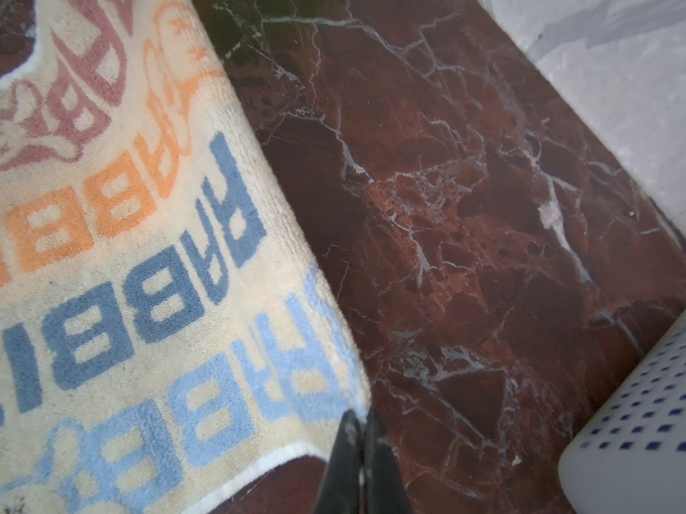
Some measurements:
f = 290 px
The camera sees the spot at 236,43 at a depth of 0.232 m.
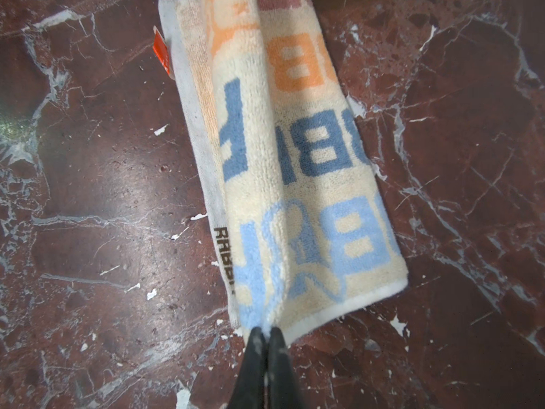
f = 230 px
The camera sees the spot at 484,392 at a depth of 0.160 m.
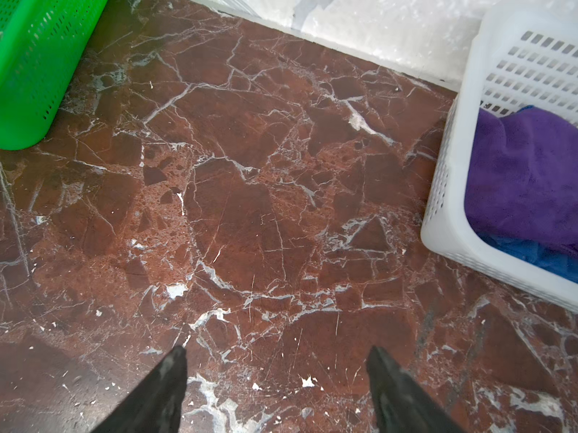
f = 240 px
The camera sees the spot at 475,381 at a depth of 0.254 m.
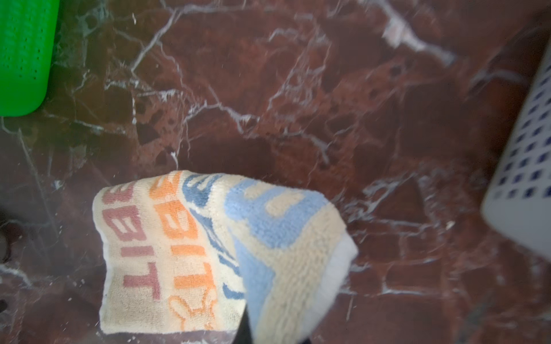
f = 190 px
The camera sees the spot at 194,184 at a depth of 0.149 m.
